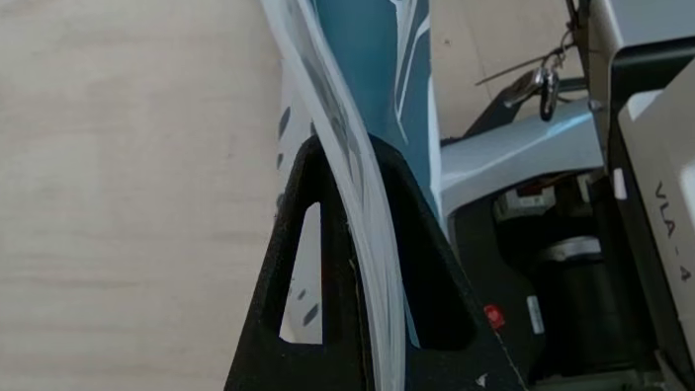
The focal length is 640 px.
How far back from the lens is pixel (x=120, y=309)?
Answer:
~23.4 centimeters
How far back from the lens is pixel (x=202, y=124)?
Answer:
~26.1 centimeters
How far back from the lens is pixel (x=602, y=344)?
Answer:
~73.3 centimeters
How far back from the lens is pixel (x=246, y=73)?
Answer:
~27.0 centimeters
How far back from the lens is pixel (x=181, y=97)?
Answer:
~26.4 centimeters
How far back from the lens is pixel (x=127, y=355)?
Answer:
~22.8 centimeters
